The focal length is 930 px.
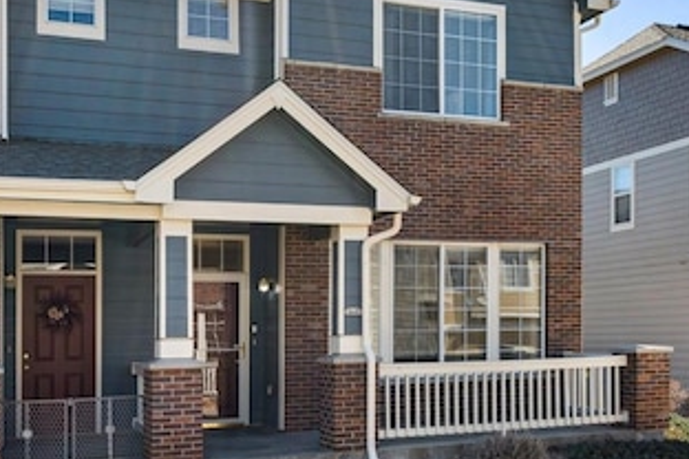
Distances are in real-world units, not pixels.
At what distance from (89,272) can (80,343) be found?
90 cm

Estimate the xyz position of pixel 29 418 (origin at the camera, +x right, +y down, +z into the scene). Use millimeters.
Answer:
(-3484, 2090, 10487)

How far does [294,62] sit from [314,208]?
2618 mm

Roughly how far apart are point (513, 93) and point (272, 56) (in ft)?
11.4

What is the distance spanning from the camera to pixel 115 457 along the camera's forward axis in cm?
1022

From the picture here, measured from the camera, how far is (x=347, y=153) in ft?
34.5

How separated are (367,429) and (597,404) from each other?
11.5 feet

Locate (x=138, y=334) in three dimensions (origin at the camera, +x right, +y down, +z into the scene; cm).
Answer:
(-265, 135, 1211)

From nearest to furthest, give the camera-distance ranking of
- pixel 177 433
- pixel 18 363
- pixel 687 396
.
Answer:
pixel 177 433 → pixel 18 363 → pixel 687 396

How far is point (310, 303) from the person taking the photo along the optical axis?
40.3 ft

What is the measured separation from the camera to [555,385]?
12.1 meters

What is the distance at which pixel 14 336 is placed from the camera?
11.6 m

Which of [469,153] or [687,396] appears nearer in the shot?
[469,153]

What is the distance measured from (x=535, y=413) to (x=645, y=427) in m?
1.56

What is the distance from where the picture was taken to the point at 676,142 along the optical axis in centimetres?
2072

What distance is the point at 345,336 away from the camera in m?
10.7

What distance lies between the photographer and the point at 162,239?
32.5 feet

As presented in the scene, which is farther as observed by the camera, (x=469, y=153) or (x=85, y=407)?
(x=469, y=153)

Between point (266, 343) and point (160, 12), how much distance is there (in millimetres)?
4582

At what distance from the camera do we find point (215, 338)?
1275cm

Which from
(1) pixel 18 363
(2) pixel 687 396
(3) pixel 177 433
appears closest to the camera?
(3) pixel 177 433

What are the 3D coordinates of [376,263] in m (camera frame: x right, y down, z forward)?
(0.43, 0.45, 12.47)
